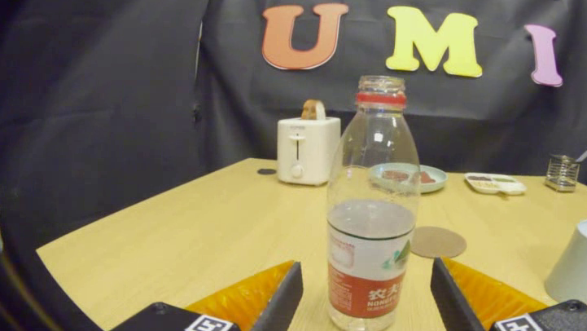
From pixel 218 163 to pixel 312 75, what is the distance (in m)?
0.514

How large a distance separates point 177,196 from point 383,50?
2.600 feet

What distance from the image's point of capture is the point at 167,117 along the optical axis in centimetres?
88.5

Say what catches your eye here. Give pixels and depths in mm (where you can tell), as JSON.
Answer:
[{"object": "green plate", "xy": [411, 176], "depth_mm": 144}, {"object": "clear plastic bottle", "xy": [370, 217]}, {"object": "metal mesh holder", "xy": [562, 172]}, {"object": "wooden table", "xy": [203, 233], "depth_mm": 398}, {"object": "round cork coaster", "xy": [438, 241], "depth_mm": 330}, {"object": "small white tray", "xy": [495, 183], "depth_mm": 538}]

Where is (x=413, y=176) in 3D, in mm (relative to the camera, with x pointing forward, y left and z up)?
(145, -70, -8)

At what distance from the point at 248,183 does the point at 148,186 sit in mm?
466

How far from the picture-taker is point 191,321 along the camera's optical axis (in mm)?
78

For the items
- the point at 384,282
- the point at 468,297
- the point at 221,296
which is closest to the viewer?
the point at 468,297

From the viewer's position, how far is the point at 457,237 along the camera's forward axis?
1.089 ft

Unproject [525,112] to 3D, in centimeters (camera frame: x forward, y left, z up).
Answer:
(66.7, -80.9, 22.7)

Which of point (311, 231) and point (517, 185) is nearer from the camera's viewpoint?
point (311, 231)

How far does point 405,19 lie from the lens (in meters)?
0.754

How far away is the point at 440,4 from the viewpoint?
2.330ft

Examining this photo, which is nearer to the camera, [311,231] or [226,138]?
[311,231]

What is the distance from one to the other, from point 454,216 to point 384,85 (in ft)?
1.253

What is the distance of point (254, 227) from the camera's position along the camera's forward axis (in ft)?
1.374

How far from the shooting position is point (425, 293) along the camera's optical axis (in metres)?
0.234

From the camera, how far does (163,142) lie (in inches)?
34.80
